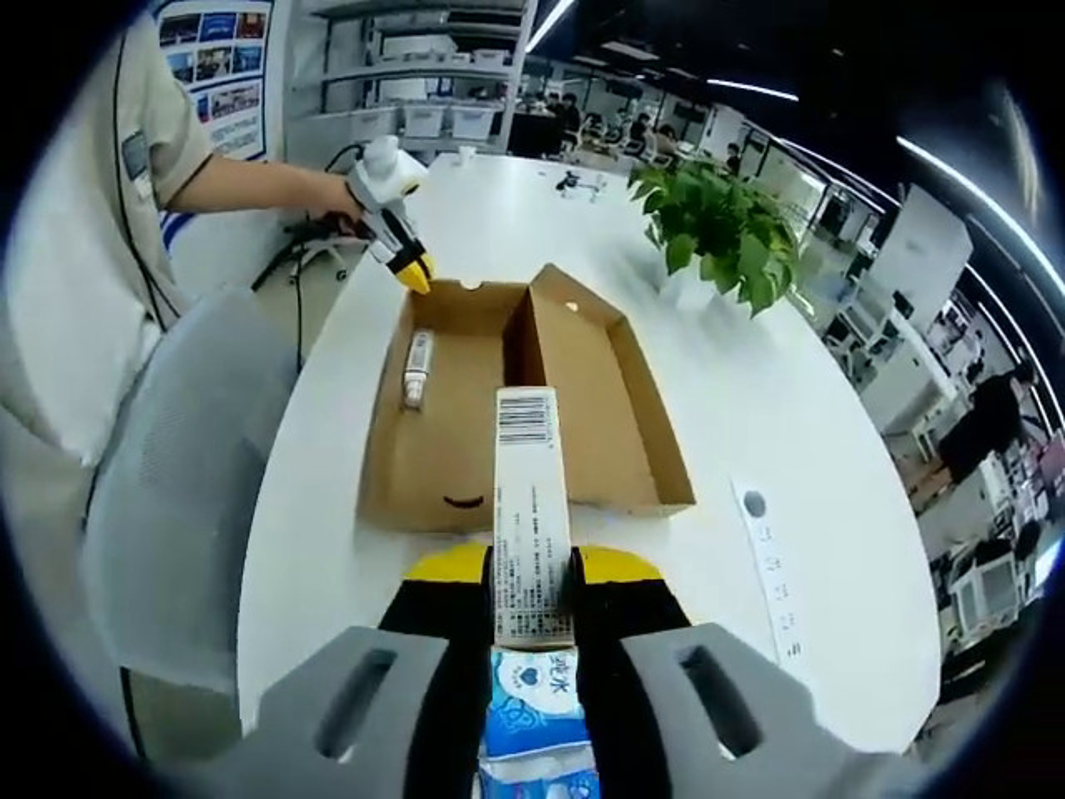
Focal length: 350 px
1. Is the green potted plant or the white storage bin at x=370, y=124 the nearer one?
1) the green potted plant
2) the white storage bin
1) the green potted plant
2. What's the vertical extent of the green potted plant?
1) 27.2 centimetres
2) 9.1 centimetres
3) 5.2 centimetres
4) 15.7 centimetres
1) 27.2 centimetres
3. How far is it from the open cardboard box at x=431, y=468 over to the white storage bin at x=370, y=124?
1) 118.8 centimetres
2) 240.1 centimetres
2) 240.1 centimetres
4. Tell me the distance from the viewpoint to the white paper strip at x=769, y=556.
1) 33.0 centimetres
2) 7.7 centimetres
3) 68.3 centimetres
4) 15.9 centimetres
1) 33.0 centimetres
